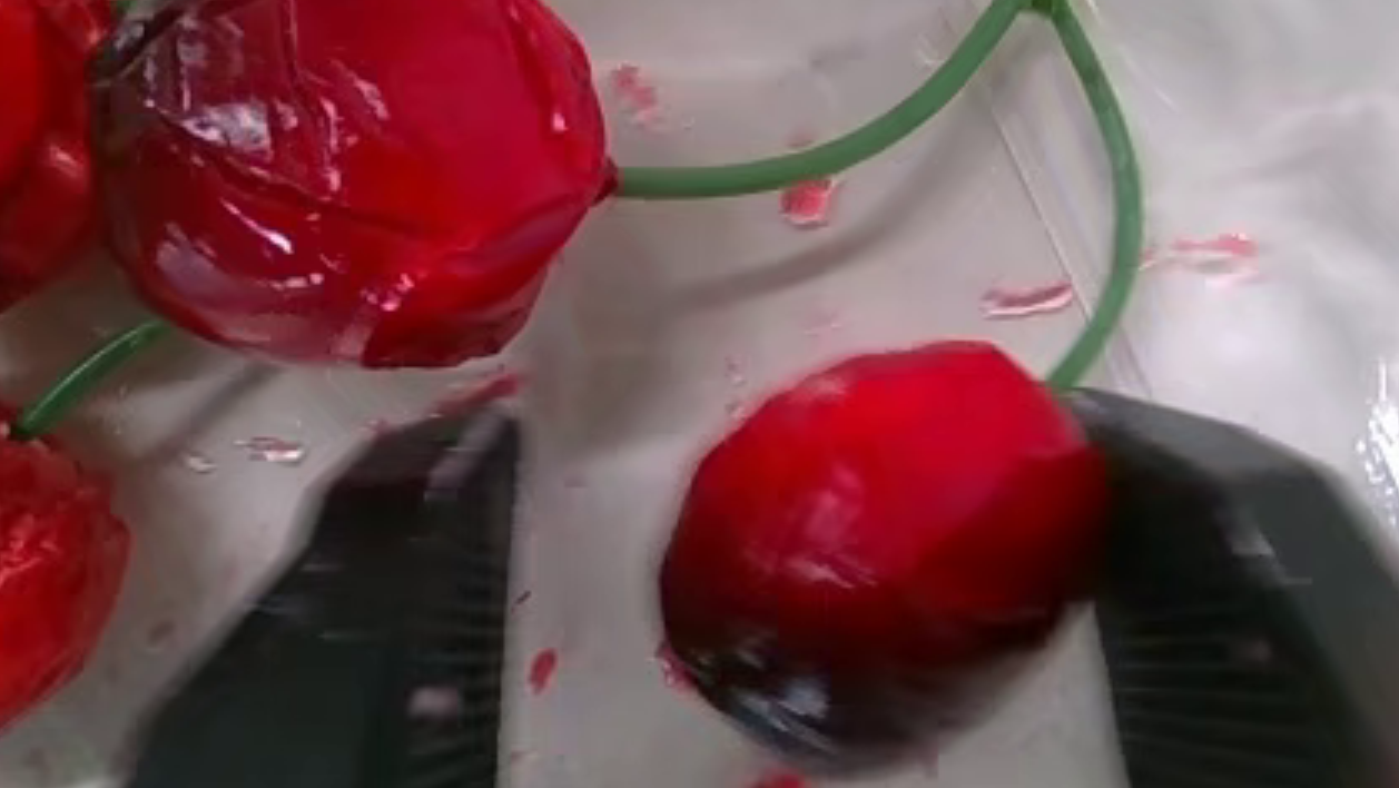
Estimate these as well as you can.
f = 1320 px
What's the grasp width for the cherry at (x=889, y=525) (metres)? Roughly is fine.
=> 0.03 metres
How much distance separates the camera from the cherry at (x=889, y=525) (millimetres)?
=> 79 millimetres
